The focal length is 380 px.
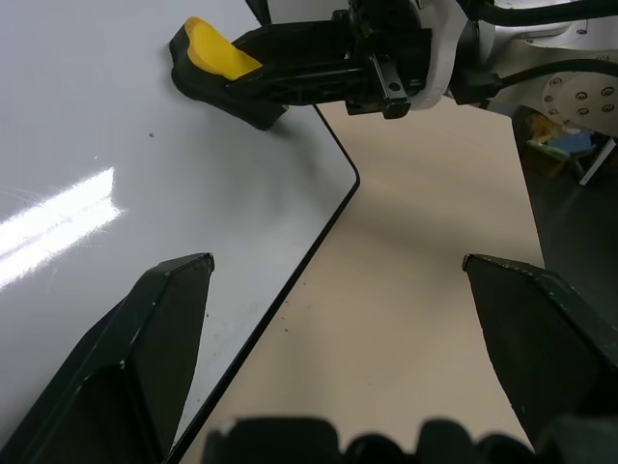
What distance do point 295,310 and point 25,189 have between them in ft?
0.436

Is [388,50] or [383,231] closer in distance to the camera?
[388,50]

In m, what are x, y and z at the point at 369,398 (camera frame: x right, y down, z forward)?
(0.028, 0.078, 0.180)

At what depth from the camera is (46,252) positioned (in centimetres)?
12.1

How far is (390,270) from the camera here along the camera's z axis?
25.4 centimetres

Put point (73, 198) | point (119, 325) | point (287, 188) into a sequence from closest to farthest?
1. point (119, 325)
2. point (73, 198)
3. point (287, 188)

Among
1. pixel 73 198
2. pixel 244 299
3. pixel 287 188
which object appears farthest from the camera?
pixel 287 188

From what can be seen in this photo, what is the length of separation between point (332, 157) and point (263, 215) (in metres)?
0.106

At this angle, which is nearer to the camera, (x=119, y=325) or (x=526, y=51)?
(x=119, y=325)

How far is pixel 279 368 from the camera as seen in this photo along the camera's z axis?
0.180 m

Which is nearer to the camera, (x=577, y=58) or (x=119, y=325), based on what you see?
(x=119, y=325)

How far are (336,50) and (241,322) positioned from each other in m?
0.151

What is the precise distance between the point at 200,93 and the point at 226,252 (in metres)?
0.083

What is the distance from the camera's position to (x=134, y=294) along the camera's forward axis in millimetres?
71

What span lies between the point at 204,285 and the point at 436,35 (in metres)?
0.160

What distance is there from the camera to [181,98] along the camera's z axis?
19.0 cm

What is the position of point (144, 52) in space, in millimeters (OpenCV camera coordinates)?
(-79, -87, 181)

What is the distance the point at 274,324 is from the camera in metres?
0.198

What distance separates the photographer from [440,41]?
179 millimetres

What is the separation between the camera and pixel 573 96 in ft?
0.713

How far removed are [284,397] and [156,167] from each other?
11.6 centimetres

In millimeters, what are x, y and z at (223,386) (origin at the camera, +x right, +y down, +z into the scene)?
(-37, 65, 163)

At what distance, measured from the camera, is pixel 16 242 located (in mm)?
116
